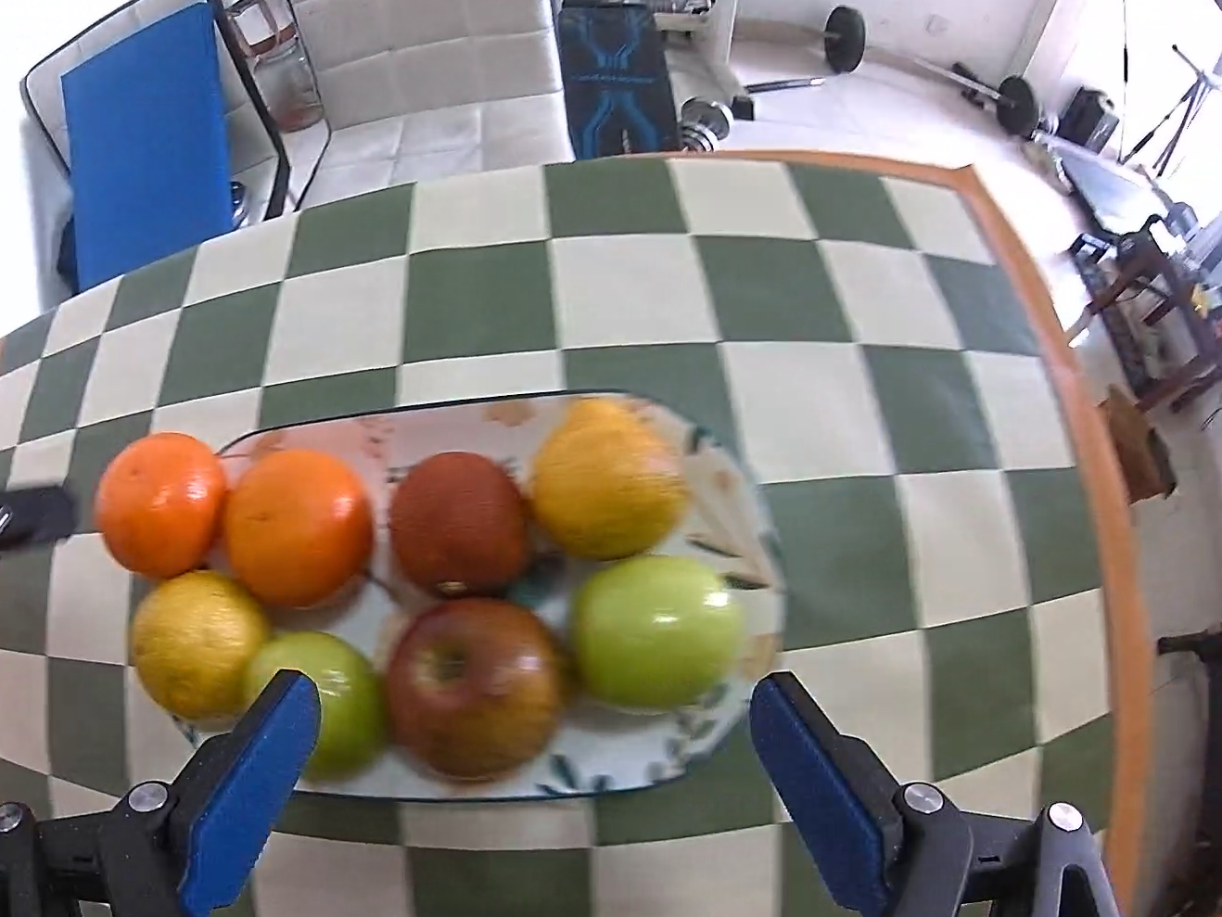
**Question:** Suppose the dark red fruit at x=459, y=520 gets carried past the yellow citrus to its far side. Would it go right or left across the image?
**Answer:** Left

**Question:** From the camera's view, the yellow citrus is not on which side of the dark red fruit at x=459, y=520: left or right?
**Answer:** Right

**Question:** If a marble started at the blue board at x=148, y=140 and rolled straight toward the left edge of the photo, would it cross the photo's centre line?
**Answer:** No

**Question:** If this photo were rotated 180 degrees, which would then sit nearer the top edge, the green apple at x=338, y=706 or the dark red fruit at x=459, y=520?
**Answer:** The green apple

